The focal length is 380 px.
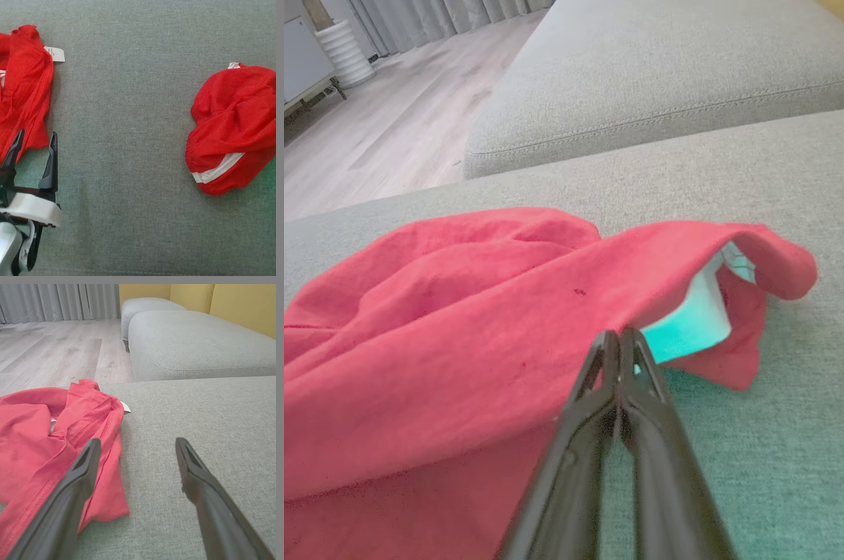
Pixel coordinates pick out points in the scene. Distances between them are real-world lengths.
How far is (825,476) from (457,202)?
315mm

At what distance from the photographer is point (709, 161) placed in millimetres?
266

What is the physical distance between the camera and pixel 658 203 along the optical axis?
23.9 centimetres

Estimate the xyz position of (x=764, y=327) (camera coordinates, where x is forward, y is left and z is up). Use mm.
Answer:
(152, -85, -20)

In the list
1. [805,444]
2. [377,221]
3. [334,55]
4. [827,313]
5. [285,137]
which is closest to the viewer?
[805,444]

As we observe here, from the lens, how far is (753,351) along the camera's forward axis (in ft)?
0.446

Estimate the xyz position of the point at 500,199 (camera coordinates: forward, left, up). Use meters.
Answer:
(0.319, 0.050, 0.063)

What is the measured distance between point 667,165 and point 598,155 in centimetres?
8.0

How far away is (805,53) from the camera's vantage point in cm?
42.3

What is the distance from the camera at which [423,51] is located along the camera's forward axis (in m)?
3.305

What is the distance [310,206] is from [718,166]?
1705 mm

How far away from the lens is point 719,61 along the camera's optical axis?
1.484 ft

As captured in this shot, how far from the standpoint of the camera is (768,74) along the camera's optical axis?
0.419 metres

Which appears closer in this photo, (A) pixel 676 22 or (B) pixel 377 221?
(B) pixel 377 221

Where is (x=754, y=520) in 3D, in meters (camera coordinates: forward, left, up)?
(0.108, -0.060, -0.076)

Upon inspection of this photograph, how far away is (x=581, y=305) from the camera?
119mm

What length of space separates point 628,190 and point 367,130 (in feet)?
7.243

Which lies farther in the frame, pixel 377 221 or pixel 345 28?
pixel 345 28

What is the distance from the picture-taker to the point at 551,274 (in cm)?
12.5

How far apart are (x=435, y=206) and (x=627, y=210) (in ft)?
0.591

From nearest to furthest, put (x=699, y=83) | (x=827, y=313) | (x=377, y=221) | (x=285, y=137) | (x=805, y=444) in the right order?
(x=805, y=444), (x=827, y=313), (x=377, y=221), (x=699, y=83), (x=285, y=137)

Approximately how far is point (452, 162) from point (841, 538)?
1504 mm
